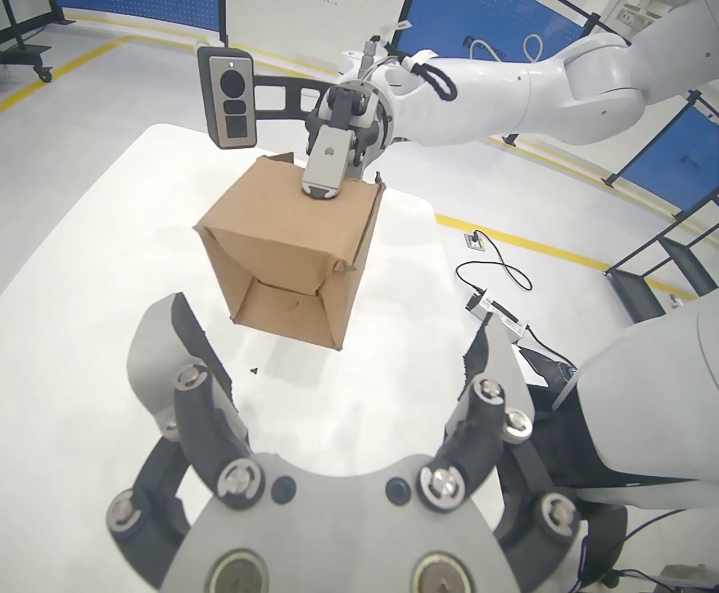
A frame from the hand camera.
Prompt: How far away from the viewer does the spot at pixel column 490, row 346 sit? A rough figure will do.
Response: About 10 cm

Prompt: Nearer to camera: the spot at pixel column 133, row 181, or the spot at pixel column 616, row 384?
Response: The spot at pixel column 616, row 384

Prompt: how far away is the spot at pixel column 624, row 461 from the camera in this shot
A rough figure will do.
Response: About 31 cm

